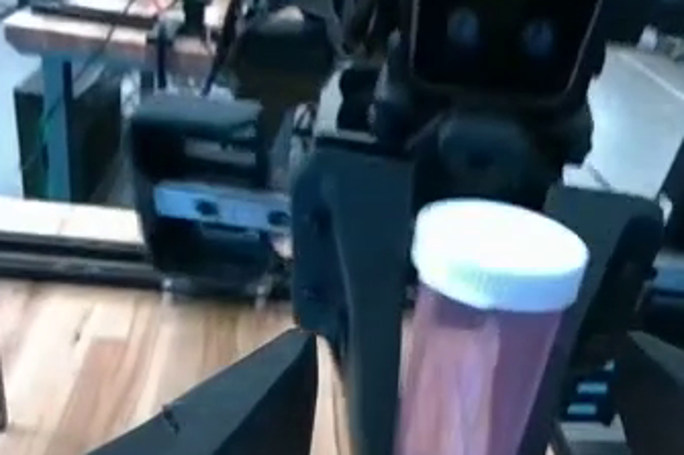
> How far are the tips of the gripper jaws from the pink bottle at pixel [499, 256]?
22 millimetres
